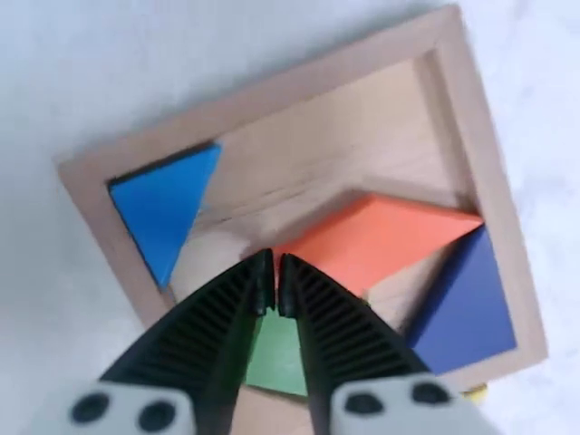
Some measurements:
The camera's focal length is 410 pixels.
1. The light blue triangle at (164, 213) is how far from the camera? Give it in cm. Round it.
13 cm
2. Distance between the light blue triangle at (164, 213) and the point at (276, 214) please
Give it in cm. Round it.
4 cm
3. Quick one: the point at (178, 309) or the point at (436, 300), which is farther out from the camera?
The point at (436, 300)
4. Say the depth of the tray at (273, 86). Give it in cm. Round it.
12 cm
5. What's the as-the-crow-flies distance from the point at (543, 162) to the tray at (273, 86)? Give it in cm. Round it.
9 cm
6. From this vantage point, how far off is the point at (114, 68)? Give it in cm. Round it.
12 cm
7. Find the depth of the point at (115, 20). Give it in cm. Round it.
12 cm
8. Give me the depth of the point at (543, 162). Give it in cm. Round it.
13 cm
